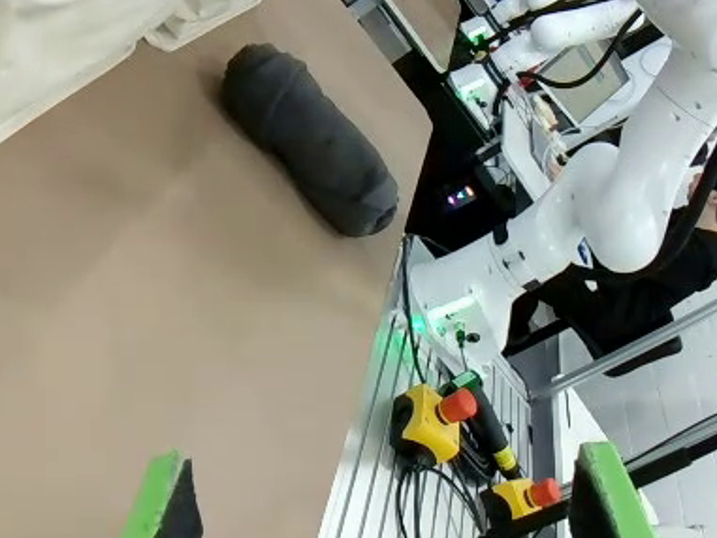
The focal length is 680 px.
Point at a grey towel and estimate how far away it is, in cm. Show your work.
Position in the image: (311, 142)
Endpoints: (233, 55), (389, 224)
Size in pixels = √((389 - 233)² + (224 - 55)²) = 230 px
True size ≈ 21.6 cm
Depth = focal length · true size / size in pixels = 680 · 21.6 / 230 = 63.9 cm
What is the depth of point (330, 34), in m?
0.94
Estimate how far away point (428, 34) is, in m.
2.09
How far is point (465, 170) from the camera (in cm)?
220.3
